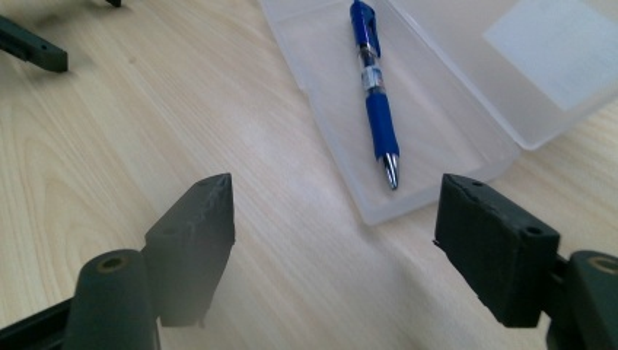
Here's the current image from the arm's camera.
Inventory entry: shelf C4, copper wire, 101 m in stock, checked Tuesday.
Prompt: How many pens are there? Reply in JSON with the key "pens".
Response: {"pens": 1}

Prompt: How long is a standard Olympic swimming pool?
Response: An Olympic swimming pool is 50 metres long.

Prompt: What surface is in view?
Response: It is a light surface with a wood-grain pattern.

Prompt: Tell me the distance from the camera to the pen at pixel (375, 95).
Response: ~16.7 centimetres

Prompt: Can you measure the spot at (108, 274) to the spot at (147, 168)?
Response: ~12.5 centimetres

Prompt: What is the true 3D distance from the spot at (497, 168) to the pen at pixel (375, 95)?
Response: ~7.0 centimetres

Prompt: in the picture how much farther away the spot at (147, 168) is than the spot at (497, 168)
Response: ~2.3 centimetres

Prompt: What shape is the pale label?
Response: The label looks rectangular.

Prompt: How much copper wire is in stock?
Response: There are 101 m of copper wire in stock.

